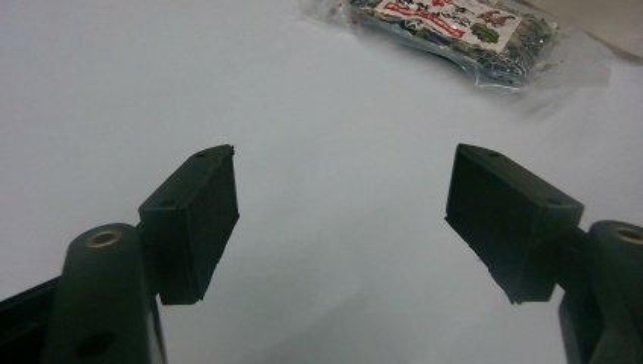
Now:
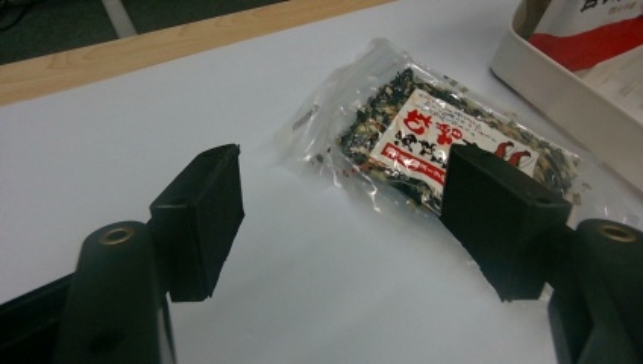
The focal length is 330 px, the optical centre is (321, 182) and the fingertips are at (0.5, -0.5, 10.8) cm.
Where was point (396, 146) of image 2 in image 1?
[396, 4]
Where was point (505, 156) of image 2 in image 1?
[491, 18]
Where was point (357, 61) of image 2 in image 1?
out of view
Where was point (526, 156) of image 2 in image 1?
[511, 19]
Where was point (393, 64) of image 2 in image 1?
out of view
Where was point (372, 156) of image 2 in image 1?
[376, 9]
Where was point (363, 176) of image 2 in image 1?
[369, 19]
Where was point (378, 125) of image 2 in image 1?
out of view
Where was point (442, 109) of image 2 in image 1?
out of view
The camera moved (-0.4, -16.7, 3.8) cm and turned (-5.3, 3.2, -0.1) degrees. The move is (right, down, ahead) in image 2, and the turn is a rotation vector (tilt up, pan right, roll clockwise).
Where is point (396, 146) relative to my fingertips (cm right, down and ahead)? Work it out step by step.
In image 1: (396, 4)
Lens distortion: small
With the camera's turn undone = (396, 4) rotated by (5.3, -3.2, 0.1) degrees = (381, -35)
Disparity in y = -35 - 146 = -181 px
Pixels from centre = -35 - 182 = -217 px
Depth = (focal length × move down - pixels from centre × move ahead) / disparity = (330 × (-16.7) - (-217) × 3.8) / (-181) = (-5511 - (-824.6)) / (-181) = -4686.4 / (-181) = 25.9 cm
Right of the camera = (x - centre x) × depth / focal length = (396 - 321) × 25.9 / 330 = 5.9 cm
Down from the camera = (y - centre y) × depth / focal length = (146 - 182) × 25.9 / 330 = -2.8 cm
Offset = (right, down, depth) - fingertips = (5.9, -2.8, 25.9) - (0.5, -0.5, 10.8) = (5.4, -2.3, 15.1) cm
Would closing now pinch that exact spot? no
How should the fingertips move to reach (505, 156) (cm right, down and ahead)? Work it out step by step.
In image 1: (491, 18)
Lens distortion: small
With the camera's turn undone = (491, 18) rotated by (5.3, -3.2, 0.1) degrees = (477, -16)
Disparity in y = -16 - 156 = -172 px
Pixels from centre = -16 - 182 = -198 px
Depth = (focal length × move down - pixels from centre × move ahead) / disparity = (330 × (-16.7) - (-198) × 3.8) / (-172) = (-5511 - (-752.4)) / (-172) = -4758.6 / (-172) = 27.7 cm
Right of the camera ≈ 15.6 cm
Down from the camera ≈ -2.1 cm
Offset = (right, down, depth) - fingertips = (15.6, -2.1, 27.7) - (0.5, -0.5, 10.8) = (15.1, -1.6, 16.9) cm
Would closing now pinch that exact spot? no
